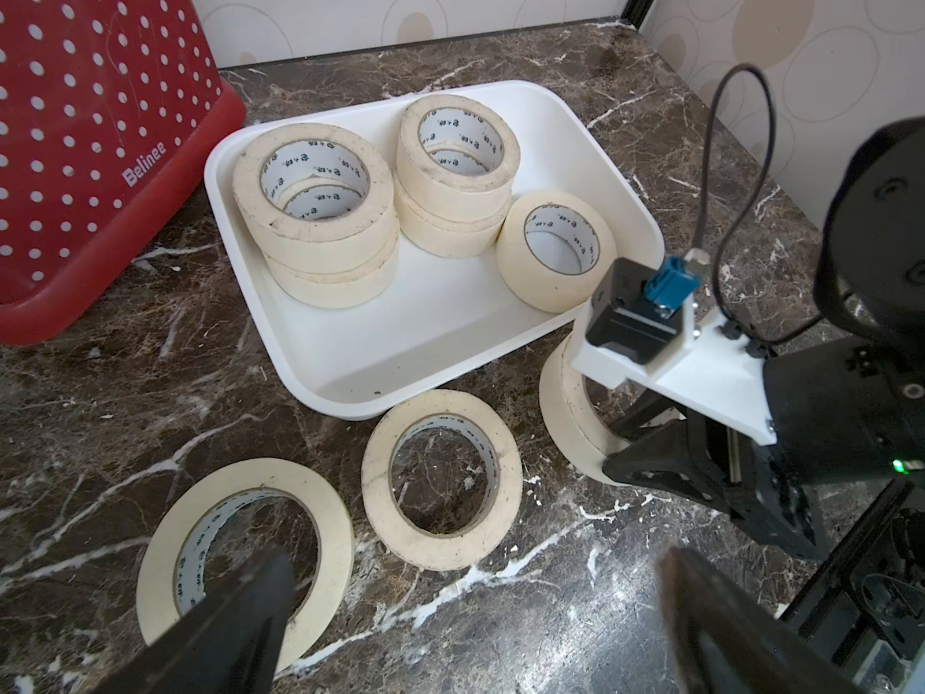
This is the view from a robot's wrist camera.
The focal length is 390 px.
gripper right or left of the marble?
Right.
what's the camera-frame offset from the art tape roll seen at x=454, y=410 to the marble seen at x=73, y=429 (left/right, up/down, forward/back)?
Left: 10.4 inches, down: 0.3 inches, back: 1.0 inches.
